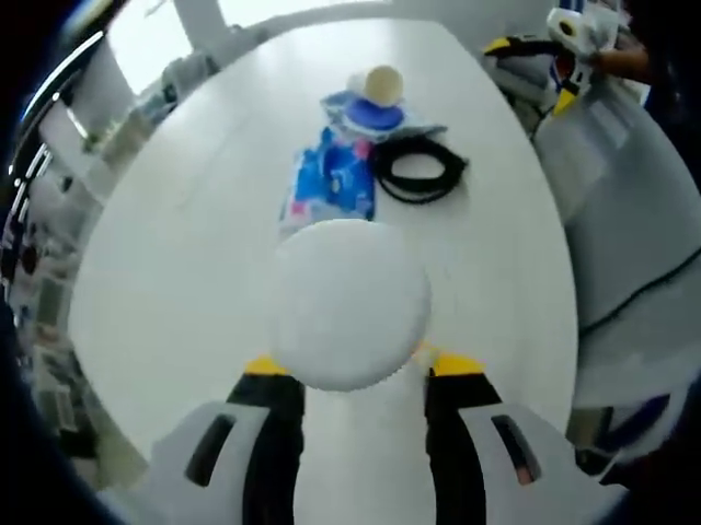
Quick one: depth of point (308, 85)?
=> 0.433 metres
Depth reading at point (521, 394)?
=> 0.156 metres
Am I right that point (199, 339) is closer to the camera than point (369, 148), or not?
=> Yes
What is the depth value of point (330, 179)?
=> 0.251 metres
